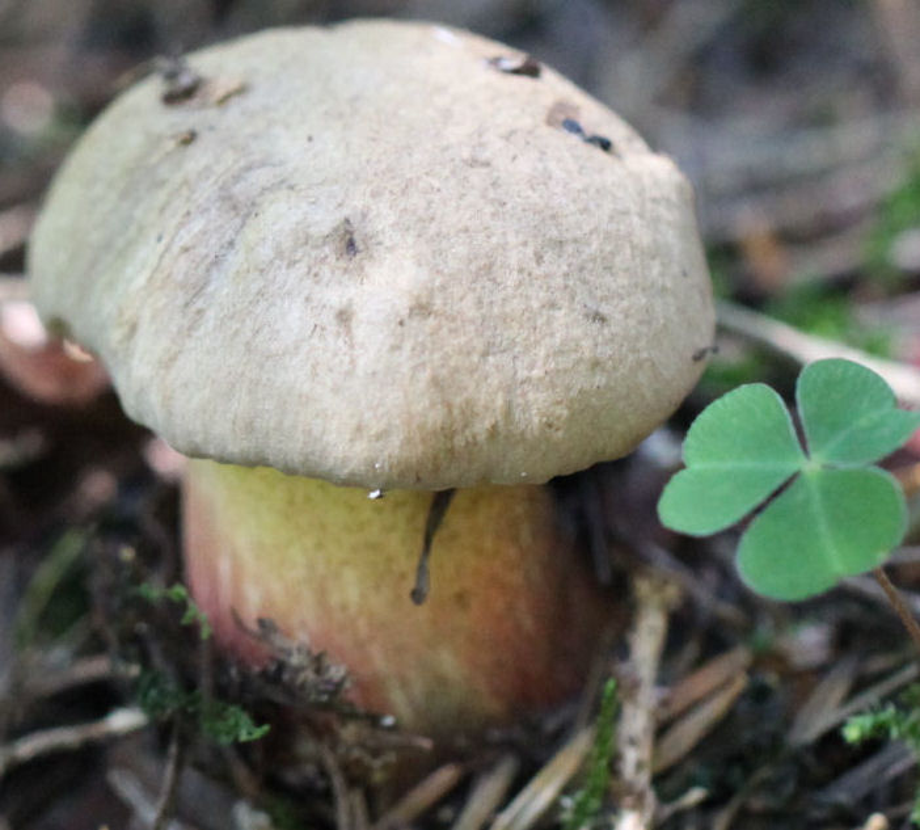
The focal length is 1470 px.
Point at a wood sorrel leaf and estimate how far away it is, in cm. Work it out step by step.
Position in the image: (822, 531)
Endpoints: (742, 576), (900, 491)
Size in the image = sqrt((900 - 742)^2 + (576 - 491)^2) = 179 px
Real size ≈ 1.7 cm
Depth = focal length * real size / size in the image = 1470 * 1.7 / 179 = 14.0 cm
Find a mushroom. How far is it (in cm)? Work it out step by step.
Position in the image: (382, 341)
Endpoints: (256, 37), (539, 708)
Size in the image = sqrt((539 - 256)^2 + (708 - 37)^2) = 728 px
Real size ≈ 7.7 cm
Depth = focal length * real size / size in the image = 1470 * 7.7 / 728 = 15.5 cm
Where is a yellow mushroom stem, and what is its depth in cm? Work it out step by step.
Position in the image: (368, 574)
Endpoints: (188, 531), (593, 645)
Size in the image = sqrt((593 - 188)^2 + (645 - 531)^2) = 421 px
Real size ≈ 4.9 cm
Depth = focal length * real size / size in the image = 1470 * 4.9 / 421 = 17.1 cm
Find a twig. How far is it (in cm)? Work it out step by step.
Position in the image: (696, 724)
Endpoints: (653, 767), (746, 675)
Size in the image = sqrt((746 - 653)^2 + (767 - 675)^2) = 131 px
Real size ≈ 1.6 cm
Depth = focal length * real size / size in the image = 1470 * 1.6 / 131 = 18.0 cm
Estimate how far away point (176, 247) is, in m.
0.154
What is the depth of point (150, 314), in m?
0.152
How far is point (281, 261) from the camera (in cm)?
14.8
